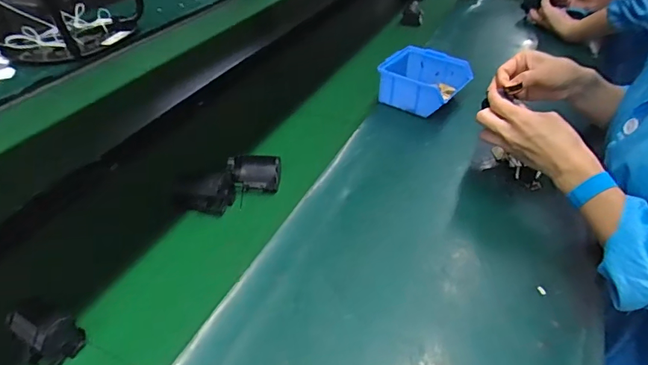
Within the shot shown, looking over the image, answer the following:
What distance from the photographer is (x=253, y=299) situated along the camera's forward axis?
454 mm

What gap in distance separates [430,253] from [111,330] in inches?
14.25

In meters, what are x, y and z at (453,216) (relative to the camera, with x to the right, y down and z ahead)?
(0.170, 0.045, 0.590)

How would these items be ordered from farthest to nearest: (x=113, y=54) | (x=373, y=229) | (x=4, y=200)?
(x=113, y=54) > (x=4, y=200) > (x=373, y=229)

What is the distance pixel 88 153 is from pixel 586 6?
3.719 ft

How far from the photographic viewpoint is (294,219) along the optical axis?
55.4 cm

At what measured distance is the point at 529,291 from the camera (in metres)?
0.48

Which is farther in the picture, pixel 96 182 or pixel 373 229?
pixel 96 182

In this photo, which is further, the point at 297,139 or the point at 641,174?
the point at 297,139

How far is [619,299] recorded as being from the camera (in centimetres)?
44.9

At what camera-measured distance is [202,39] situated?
3.463 feet

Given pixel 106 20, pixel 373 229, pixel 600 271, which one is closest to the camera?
pixel 600 271

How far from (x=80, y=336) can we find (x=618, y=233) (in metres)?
0.55

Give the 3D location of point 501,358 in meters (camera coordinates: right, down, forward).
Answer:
(0.171, 0.169, 0.431)

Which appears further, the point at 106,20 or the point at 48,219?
the point at 106,20

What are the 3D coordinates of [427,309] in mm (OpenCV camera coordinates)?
(110, 136, 479)

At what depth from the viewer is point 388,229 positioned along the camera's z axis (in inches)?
22.59

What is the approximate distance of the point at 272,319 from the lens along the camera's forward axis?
44.6 cm

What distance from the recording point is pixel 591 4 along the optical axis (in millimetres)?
1057

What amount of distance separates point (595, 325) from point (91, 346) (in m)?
0.49

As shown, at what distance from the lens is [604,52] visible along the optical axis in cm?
127.7

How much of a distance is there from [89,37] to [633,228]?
3.836 ft

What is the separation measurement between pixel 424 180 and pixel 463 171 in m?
0.06
